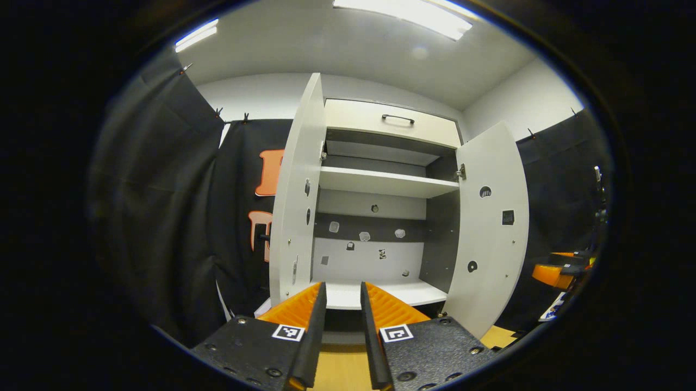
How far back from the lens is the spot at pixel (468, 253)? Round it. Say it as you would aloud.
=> forty-six centimetres
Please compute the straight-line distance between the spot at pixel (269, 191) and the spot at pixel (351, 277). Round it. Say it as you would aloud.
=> sixty-nine centimetres
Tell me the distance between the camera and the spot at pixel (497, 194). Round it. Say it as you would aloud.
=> thirty-eight centimetres
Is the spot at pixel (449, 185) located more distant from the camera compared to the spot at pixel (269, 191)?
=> no
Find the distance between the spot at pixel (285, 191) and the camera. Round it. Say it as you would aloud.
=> twenty-two centimetres
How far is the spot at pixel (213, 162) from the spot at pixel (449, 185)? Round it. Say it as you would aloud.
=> one hundred twenty-eight centimetres
